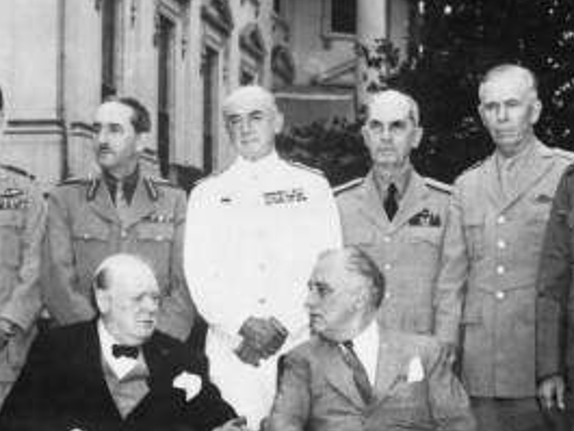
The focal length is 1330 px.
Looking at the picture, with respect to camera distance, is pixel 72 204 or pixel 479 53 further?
pixel 479 53

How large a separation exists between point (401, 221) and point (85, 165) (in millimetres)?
5471

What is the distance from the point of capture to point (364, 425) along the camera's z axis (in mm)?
3859

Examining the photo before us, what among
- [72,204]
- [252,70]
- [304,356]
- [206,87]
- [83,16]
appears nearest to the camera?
[304,356]

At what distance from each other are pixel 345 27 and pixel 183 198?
1608 cm

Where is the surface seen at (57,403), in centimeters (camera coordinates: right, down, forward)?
(-69, 57, 398)

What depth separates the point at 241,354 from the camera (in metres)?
4.38

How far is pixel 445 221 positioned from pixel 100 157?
3.97 ft

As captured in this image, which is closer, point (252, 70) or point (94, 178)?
point (94, 178)

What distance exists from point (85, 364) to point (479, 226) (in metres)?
1.38

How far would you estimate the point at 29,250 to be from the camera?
4.64m

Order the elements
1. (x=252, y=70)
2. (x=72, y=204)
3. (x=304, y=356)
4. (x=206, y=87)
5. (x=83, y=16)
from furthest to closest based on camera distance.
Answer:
(x=252, y=70), (x=206, y=87), (x=83, y=16), (x=72, y=204), (x=304, y=356)

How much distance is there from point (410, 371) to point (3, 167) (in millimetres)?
1725

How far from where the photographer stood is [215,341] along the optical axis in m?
4.47

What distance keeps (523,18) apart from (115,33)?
286 cm

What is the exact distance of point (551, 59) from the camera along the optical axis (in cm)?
879

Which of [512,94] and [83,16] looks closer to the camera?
[512,94]

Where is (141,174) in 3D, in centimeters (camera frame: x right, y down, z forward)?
(-52, -15, 475)

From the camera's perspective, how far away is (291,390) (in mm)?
3864

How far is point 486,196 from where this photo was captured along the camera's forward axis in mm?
4450

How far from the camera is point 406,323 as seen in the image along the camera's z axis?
4.45 m

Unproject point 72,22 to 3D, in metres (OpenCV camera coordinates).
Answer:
(-1.40, -1.26, 8.81)

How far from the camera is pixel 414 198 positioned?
450cm
